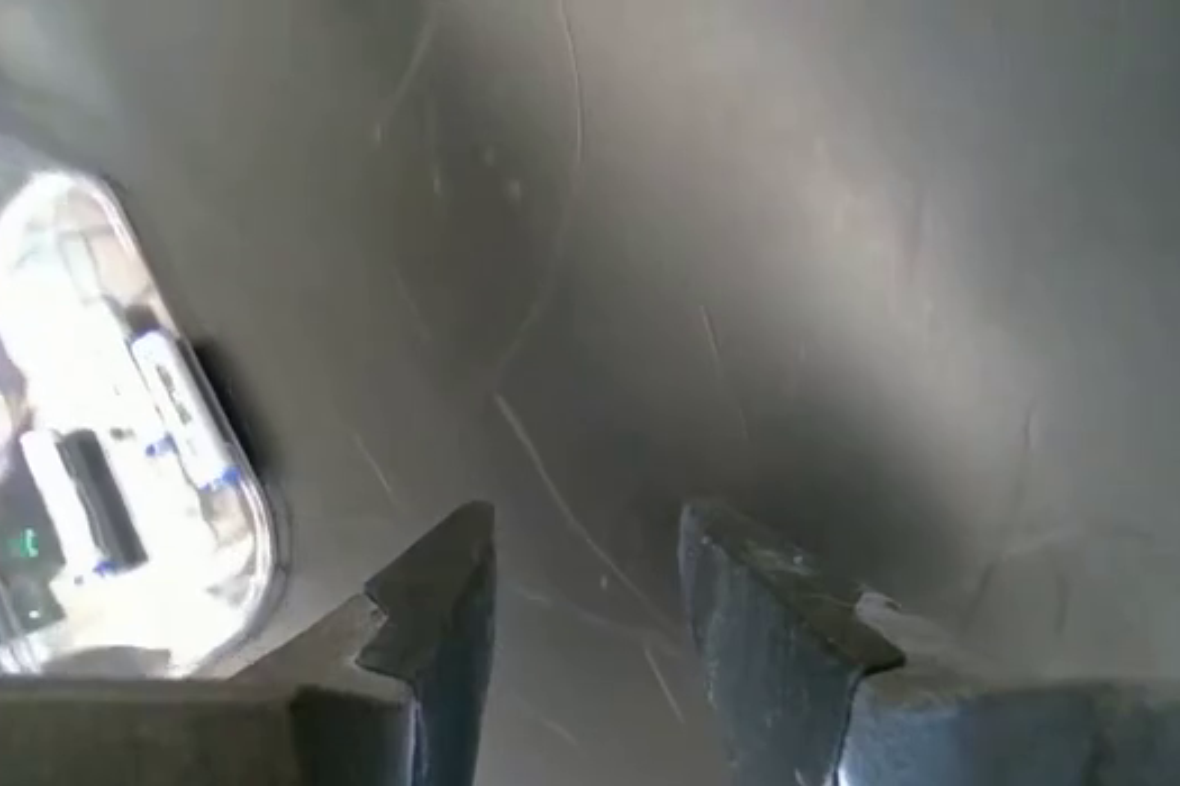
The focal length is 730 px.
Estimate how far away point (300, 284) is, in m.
0.19
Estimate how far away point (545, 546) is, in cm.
16.1
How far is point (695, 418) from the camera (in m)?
0.15
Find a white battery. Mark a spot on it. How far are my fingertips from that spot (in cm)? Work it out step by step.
Where the fingertips would meet: pixel (579, 531), depth: about 10.9 cm
White battery: pixel (207, 463), depth: about 18.7 cm
Ahead = object depth - fingertip depth = 18.7 - 10.9 = 7.8 cm
Right of the fingertips: about -8.8 cm
Down from the fingertips: about -0.4 cm
Total distance = sqrt(ahead^2 + right^2 + down^2) = sqrt(7.8^2 + (-8.8)^2 + (-0.4)^2) = 11.8 cm
